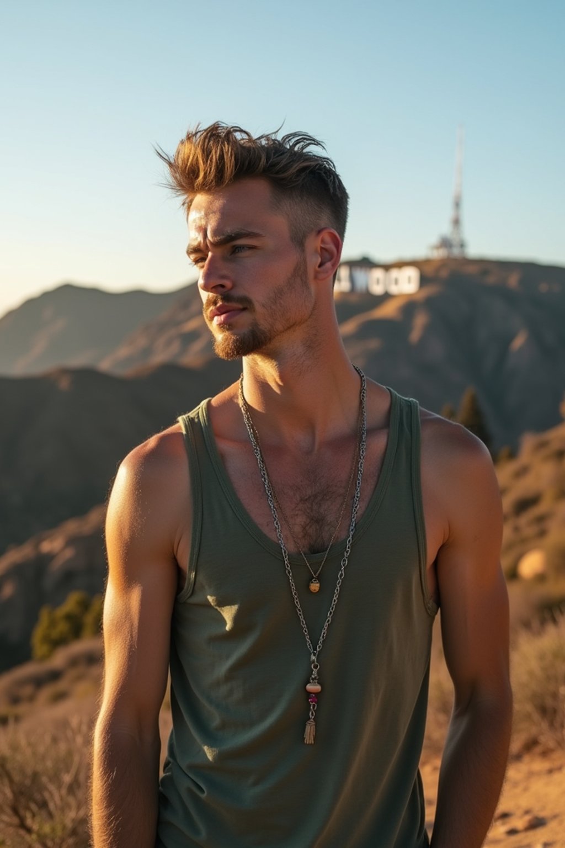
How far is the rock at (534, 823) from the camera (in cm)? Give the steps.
Edges: (519, 822), (547, 822)
True span ≈ 14.4 cm
Span in pixels = 547 − 519 = 28 px
Focal length ≈ 940 px
Distance from the camera = focal length × true span ÷ span in pixels = 940 × 14.4 ÷ 28 = 483.4 cm
